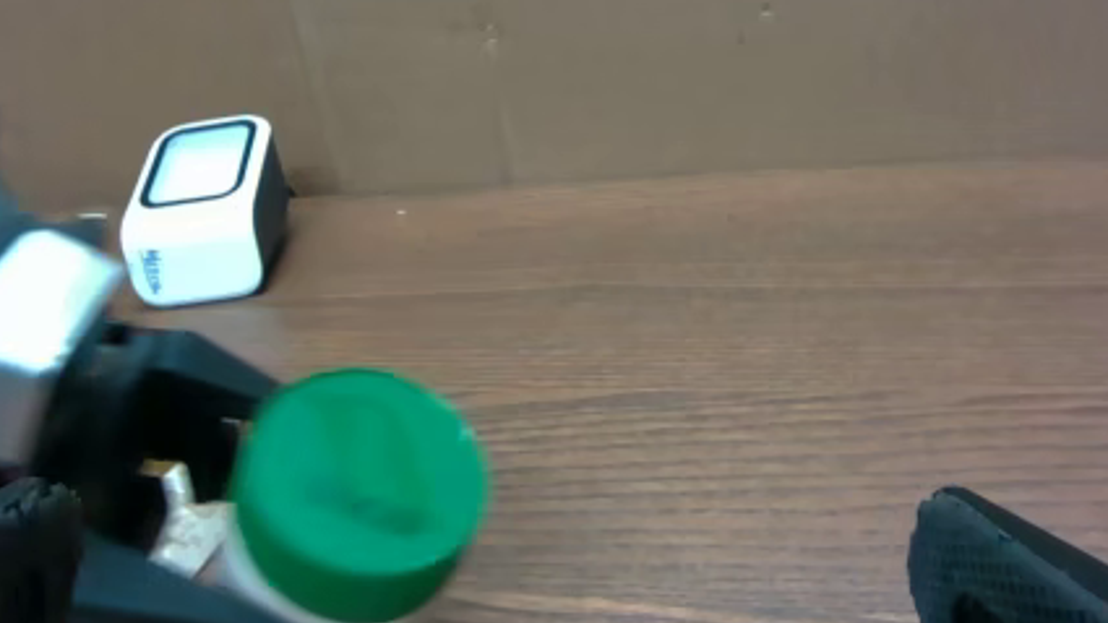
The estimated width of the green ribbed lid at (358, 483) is 6.2 cm.
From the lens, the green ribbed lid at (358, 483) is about 21.9 cm away.
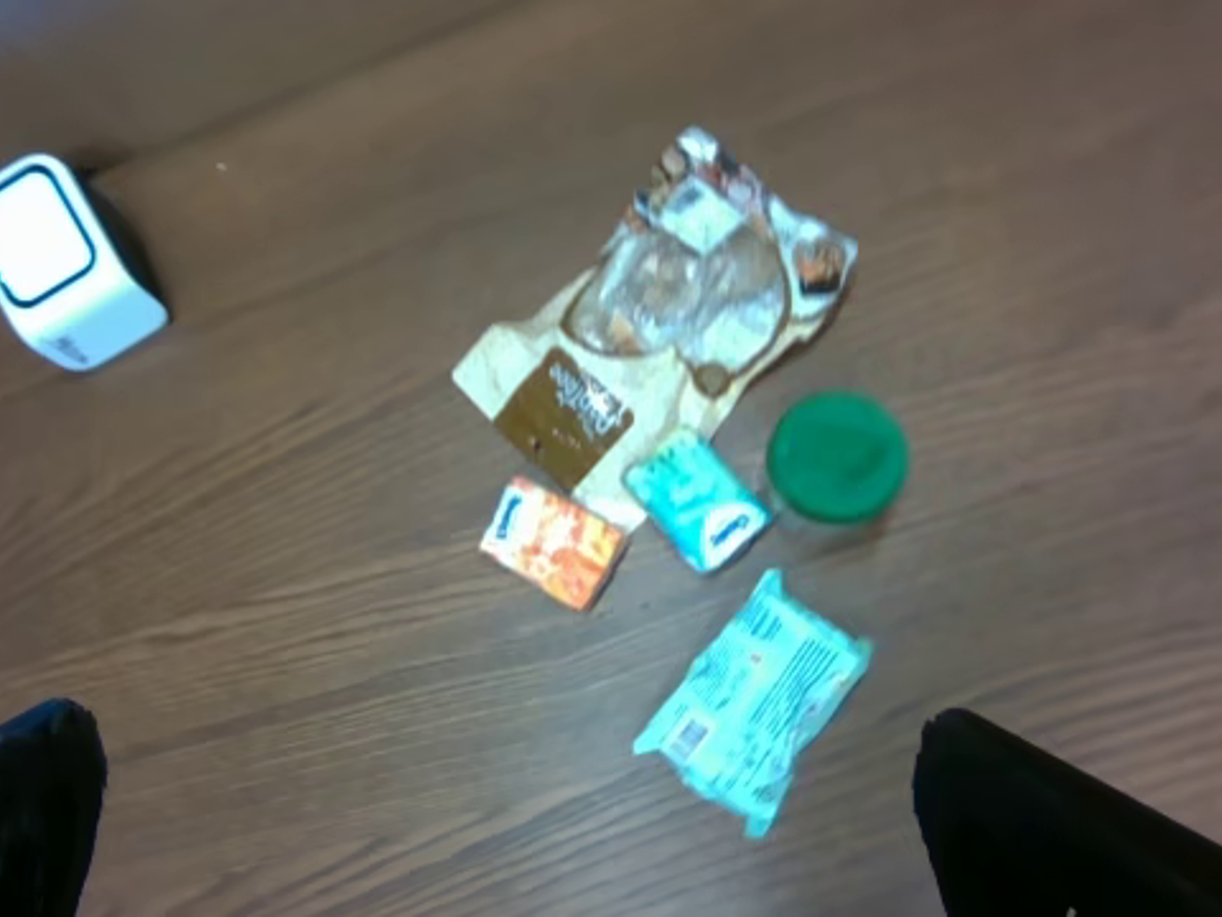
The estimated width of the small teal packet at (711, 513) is 5.0 cm.
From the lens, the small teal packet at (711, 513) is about 46.3 cm away.
